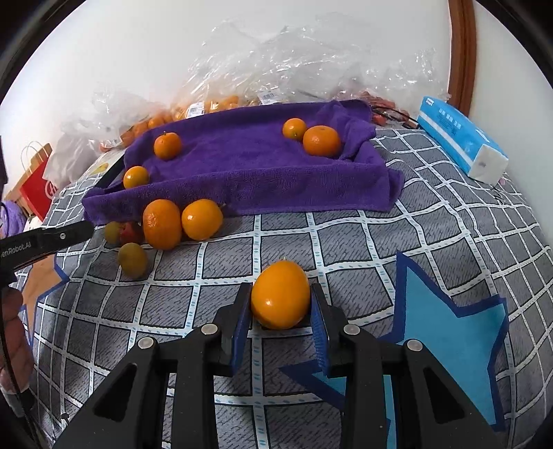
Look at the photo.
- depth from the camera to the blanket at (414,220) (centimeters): 15.0
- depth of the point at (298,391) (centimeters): 8.3
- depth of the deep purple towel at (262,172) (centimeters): 15.5
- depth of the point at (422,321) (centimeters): 10.0
